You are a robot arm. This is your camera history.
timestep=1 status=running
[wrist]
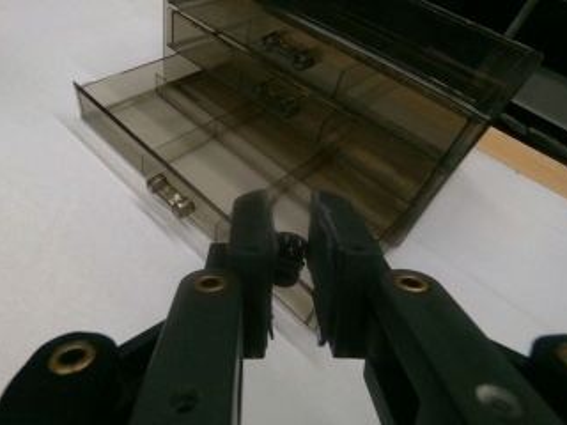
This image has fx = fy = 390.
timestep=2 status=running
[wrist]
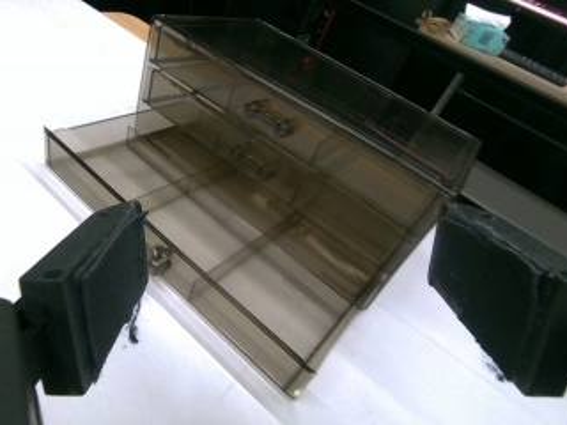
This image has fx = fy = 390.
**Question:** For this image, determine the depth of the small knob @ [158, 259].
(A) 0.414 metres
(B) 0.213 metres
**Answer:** B

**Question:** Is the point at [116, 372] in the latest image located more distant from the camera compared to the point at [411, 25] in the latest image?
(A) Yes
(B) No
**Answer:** B

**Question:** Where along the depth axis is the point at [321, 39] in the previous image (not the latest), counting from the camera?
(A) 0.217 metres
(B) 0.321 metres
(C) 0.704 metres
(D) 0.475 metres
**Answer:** A

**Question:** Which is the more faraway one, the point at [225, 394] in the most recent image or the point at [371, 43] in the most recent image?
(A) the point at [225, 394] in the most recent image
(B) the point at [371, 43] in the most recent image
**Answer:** B

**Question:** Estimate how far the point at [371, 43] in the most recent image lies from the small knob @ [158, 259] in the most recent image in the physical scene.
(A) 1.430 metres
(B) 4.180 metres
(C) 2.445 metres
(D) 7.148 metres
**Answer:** A

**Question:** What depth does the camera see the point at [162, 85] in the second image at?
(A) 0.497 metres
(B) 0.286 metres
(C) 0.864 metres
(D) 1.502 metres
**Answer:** B

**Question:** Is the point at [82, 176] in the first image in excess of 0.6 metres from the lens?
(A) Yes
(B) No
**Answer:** B

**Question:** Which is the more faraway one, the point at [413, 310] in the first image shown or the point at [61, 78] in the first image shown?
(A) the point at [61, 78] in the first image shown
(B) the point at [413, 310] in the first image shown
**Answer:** A

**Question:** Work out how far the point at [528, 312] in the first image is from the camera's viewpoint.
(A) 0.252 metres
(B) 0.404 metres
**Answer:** A

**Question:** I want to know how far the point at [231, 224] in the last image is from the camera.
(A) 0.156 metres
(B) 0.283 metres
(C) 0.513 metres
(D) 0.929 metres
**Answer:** B

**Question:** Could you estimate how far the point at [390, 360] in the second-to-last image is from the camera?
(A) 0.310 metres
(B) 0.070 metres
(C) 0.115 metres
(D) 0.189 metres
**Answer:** B

